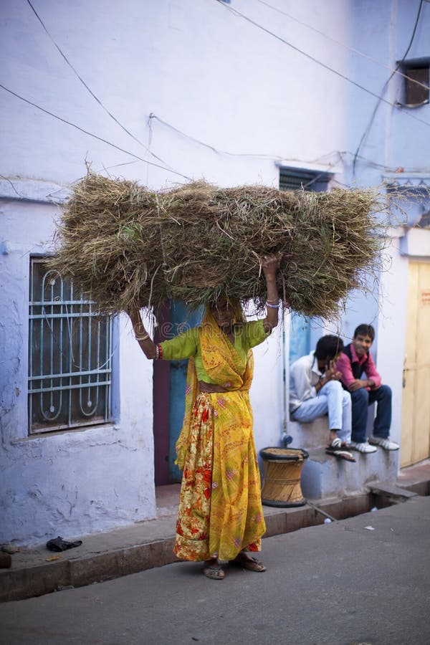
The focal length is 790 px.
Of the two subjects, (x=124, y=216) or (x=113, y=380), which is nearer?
(x=124, y=216)

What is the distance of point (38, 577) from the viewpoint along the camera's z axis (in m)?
5.30

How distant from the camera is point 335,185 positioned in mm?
9109

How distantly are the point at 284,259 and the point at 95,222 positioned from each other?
1.18 meters

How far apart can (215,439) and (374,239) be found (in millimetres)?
1640

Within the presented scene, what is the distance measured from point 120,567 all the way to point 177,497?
1570mm

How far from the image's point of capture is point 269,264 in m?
4.71

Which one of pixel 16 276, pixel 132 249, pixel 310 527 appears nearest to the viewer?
pixel 132 249

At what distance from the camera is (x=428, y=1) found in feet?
29.2

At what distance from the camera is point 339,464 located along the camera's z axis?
8117mm

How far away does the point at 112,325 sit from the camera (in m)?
6.54

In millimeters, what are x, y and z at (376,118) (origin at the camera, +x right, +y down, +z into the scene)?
(1881, -2373, 9164)

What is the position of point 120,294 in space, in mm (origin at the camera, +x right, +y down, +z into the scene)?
(-588, -171, 4879)

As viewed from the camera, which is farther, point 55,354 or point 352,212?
point 55,354

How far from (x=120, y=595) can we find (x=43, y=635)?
0.83 metres

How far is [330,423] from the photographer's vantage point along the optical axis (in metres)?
8.10

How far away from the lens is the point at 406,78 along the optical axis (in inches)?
362

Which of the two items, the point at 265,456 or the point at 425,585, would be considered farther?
the point at 265,456

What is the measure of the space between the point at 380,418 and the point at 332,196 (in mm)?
4687

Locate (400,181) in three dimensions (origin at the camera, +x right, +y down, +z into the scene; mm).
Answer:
(2148, -1626, 9094)

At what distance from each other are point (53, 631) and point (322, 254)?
2618 mm

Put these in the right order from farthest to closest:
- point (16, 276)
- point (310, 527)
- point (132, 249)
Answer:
1. point (310, 527)
2. point (16, 276)
3. point (132, 249)

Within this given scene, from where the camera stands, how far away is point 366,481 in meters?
8.57
